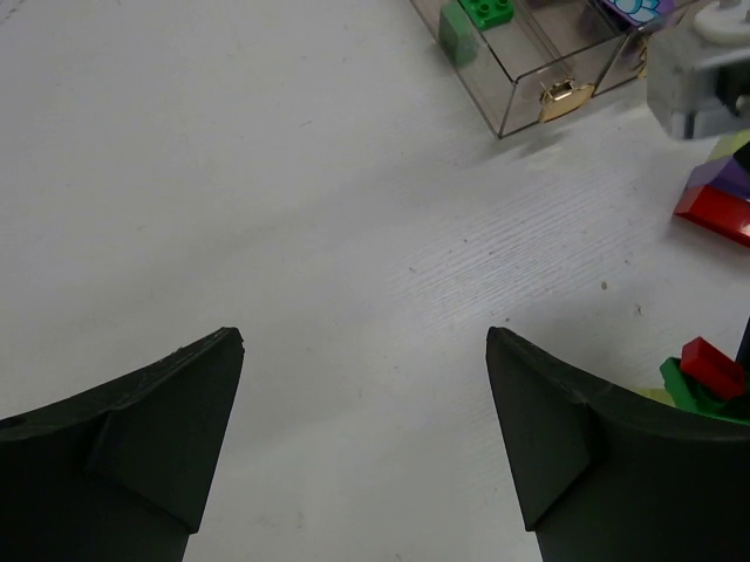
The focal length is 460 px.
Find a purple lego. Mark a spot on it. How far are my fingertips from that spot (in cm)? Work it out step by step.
Where the fingertips would meet: at (360, 337), depth ~ 14.9 cm
Purple lego: at (722, 175), depth ~ 27.8 cm
Ahead = object depth - fingertip depth = 27.8 - 14.9 = 12.9 cm
Right of the fingertips ~ 21.7 cm
Down from the fingertips ~ -8.5 cm
Distance = sqrt(ahead**2 + right**2 + down**2) = sqrt(12.9**2 + 21.7**2 + (-8.5)**2) = 26.6 cm
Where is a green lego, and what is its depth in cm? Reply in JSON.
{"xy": [490, 16], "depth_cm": 37.1}
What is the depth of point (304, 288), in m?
0.33
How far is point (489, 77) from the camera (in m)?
0.32
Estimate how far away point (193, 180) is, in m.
0.35
